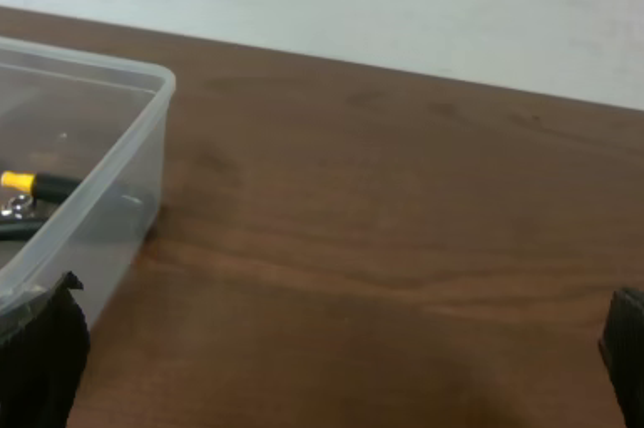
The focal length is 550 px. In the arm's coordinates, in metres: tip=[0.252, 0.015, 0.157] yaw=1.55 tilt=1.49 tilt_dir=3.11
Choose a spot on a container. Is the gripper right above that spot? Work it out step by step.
Container: at (61, 106)
Where the gripper would land: below the image
Offset right in the image ≈ -0.165 m
Offset up in the image ≈ 0.236 m
Image right, in the arm's axes = (cos(yaw), sin(yaw)) = (cos(1.55), sin(1.55)) = (0.021, 1.000)
Image up, in the arm's axes = (-sin(yaw), cos(yaw)) = (-1.000, 0.021)
Move = offset right × image right + offset up × image up = -0.165 × (0.021, 1.000) + 0.236 × (-1.000, 0.021) = (-0.239, -0.160) m
Goal = tip + move = (0.252, 0.015) + (-0.239, -0.160) = (0.013, -0.145) m
Length of the move = √((-0.239)² + (-0.160)²) = 0.288 m
Lined up (within 0.02 m)? 0.288 ≥ 0.02, so no
